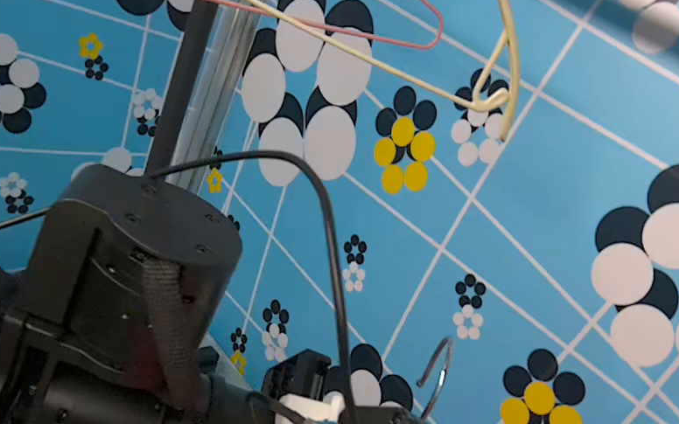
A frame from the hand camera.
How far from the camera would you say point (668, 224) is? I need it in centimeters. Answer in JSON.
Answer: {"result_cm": 56.0}
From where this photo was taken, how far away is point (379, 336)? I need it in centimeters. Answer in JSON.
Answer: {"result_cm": 75.2}
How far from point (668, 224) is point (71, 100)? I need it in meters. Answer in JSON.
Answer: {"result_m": 0.726}
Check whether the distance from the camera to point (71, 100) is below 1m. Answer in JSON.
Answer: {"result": true}
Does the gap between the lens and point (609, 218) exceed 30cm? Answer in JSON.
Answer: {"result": true}
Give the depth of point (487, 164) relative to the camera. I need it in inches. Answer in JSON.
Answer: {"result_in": 26.6}
